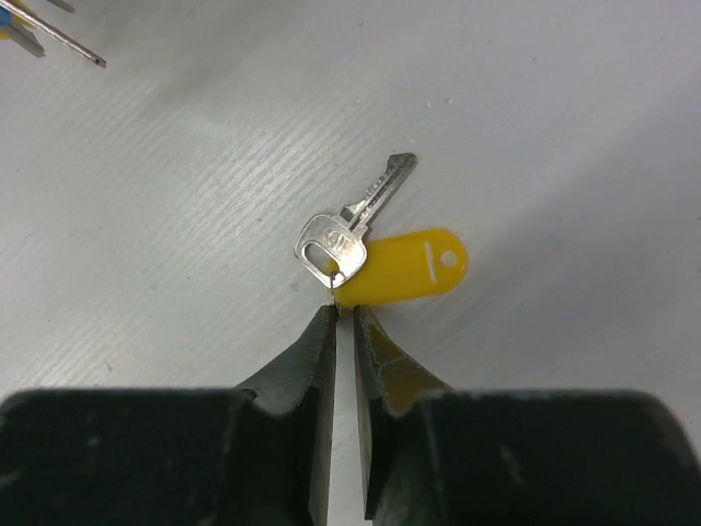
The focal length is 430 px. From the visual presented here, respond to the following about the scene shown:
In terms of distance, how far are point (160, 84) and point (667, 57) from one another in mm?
166

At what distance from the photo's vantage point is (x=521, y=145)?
138mm

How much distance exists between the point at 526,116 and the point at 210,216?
11.3 cm

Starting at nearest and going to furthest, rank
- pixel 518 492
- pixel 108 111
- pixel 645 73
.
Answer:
pixel 518 492 → pixel 645 73 → pixel 108 111

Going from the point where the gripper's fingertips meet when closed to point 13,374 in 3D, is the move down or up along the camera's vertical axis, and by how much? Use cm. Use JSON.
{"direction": "down", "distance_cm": 2.9}

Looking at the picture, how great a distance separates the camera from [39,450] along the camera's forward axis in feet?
0.101

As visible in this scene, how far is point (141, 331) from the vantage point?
16.6 cm

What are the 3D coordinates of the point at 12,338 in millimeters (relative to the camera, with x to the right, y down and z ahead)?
(-139, 30, 175)

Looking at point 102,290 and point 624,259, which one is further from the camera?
point 102,290

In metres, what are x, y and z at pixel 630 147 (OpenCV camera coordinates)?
(0.088, -0.037, 0.134)

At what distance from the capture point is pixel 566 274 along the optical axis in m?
0.141

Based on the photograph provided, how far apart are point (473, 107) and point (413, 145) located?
0.88 inches

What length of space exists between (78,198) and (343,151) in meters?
0.104

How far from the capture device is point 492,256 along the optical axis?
0.144 meters

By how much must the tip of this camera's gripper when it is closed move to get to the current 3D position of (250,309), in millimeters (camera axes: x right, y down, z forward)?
(-35, 0, 9)

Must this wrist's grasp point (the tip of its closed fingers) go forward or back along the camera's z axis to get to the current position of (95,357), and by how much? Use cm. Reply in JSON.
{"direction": "forward", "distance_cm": 2.1}

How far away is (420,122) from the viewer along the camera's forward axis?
14.1 centimetres

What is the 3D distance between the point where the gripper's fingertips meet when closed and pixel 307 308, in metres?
0.015

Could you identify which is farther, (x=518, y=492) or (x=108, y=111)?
(x=108, y=111)

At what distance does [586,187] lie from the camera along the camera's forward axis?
5.39 inches

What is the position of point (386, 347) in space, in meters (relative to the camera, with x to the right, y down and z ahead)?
(0.008, 0.020, 0.101)

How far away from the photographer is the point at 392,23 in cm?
13.9

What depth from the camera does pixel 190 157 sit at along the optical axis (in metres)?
0.154

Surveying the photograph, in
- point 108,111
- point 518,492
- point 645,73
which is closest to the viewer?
point 518,492

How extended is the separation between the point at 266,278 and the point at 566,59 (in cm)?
12.3

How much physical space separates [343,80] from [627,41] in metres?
0.089

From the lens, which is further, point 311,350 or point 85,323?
point 85,323
